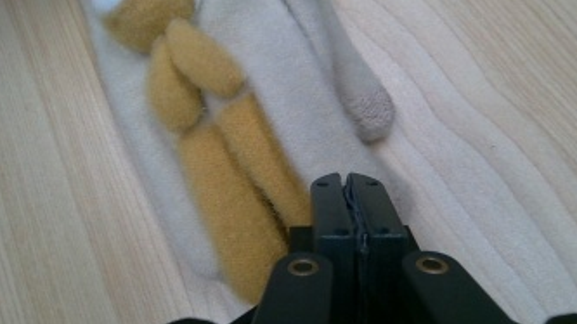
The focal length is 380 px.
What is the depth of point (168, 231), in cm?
14.4
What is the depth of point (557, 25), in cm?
16.0
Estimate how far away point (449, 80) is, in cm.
15.6
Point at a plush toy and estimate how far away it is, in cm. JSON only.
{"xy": [252, 170], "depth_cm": 13.4}
